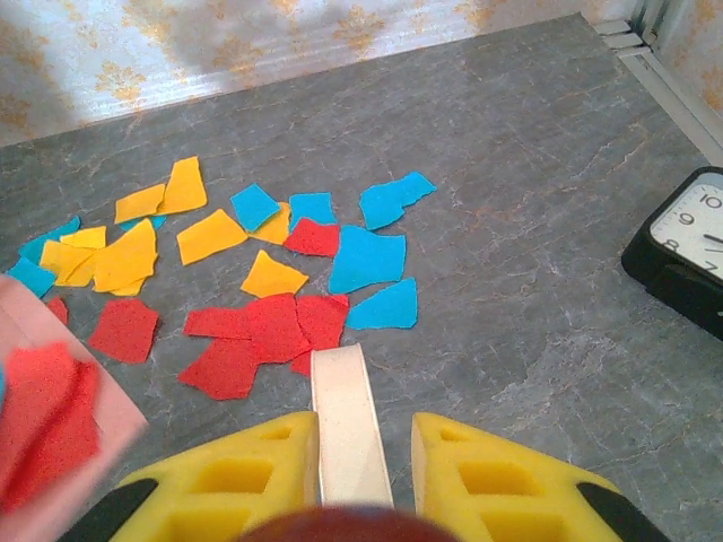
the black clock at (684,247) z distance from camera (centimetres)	30.9
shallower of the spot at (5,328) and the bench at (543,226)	spot at (5,328)
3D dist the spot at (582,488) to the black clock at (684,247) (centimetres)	31.7
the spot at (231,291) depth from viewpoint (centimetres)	37.9
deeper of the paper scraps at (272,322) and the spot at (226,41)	spot at (226,41)
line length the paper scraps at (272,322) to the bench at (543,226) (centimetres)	23.9
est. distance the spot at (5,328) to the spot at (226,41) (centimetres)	39.6
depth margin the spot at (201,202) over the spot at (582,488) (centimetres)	37.8
